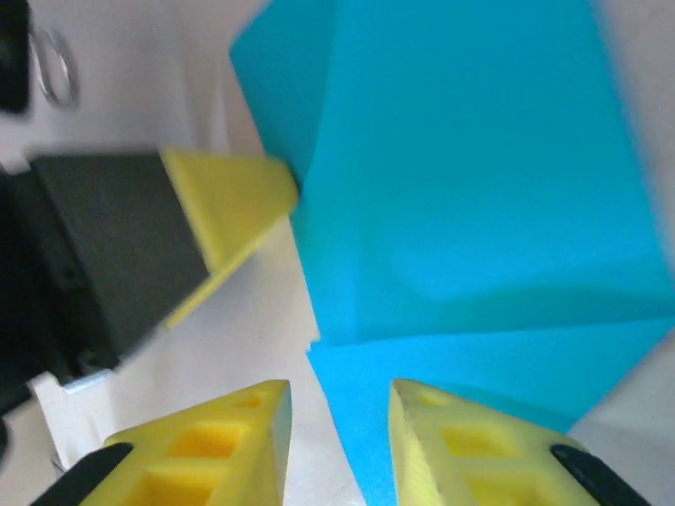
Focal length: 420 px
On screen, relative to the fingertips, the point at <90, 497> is lower.
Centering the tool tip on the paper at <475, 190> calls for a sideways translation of 3.1 centimetres to the right.
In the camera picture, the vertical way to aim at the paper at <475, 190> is up.
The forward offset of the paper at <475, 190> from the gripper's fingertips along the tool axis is 2.5 centimetres.
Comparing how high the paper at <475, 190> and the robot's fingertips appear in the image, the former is higher.
